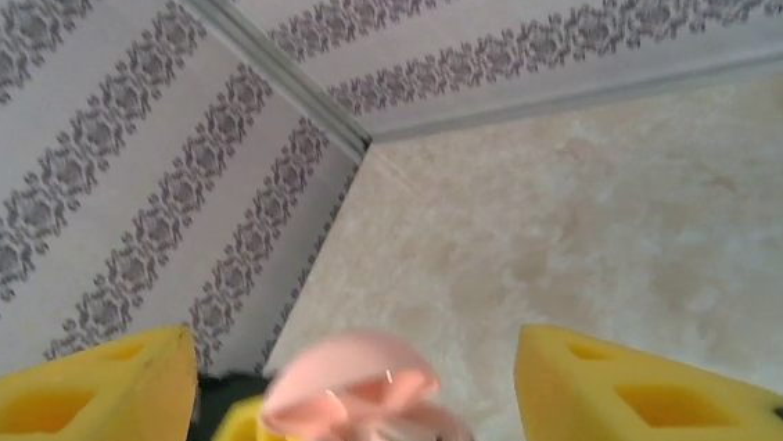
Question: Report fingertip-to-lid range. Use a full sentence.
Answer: Measured from the fingertips, the lid is 1.6 inches away.

